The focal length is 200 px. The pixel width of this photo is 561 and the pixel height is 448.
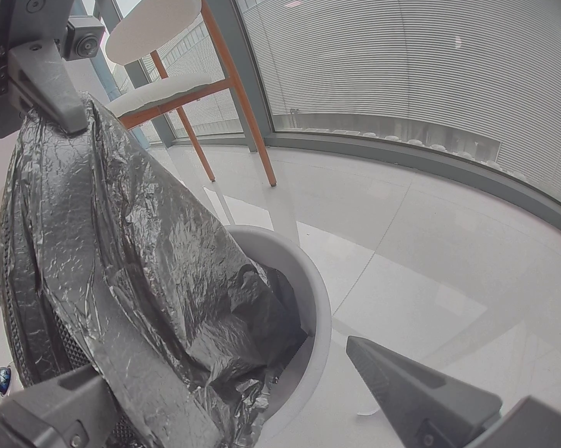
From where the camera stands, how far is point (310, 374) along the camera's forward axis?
10.6 centimetres

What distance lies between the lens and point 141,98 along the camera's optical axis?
275 millimetres

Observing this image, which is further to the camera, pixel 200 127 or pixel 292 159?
pixel 200 127

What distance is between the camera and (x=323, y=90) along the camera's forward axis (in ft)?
2.672

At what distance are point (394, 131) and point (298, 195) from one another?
502 millimetres

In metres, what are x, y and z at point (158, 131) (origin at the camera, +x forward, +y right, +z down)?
(1.813, -1.279, -1.038)

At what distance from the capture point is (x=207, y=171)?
0.897m

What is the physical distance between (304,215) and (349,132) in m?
0.542

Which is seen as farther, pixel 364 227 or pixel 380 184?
pixel 380 184

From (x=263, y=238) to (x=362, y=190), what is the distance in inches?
21.13

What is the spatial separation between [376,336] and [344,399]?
0.398ft

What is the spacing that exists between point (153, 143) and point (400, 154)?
2764 millimetres

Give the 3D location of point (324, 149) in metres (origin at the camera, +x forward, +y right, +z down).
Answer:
(0.921, 0.210, -0.352)

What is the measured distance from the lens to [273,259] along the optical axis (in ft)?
0.701

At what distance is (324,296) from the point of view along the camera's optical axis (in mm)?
150

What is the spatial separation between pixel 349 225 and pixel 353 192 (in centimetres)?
16.0

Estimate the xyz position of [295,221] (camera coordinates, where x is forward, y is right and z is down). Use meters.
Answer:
(0.590, 0.046, -0.009)

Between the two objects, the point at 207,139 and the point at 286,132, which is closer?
the point at 286,132

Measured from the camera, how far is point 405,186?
0.620 meters

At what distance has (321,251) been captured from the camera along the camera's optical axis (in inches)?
19.11

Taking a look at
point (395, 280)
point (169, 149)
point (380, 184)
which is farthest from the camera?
point (169, 149)

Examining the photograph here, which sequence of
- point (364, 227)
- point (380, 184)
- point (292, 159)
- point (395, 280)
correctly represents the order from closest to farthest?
1. point (395, 280)
2. point (364, 227)
3. point (380, 184)
4. point (292, 159)

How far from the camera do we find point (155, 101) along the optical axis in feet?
1.033
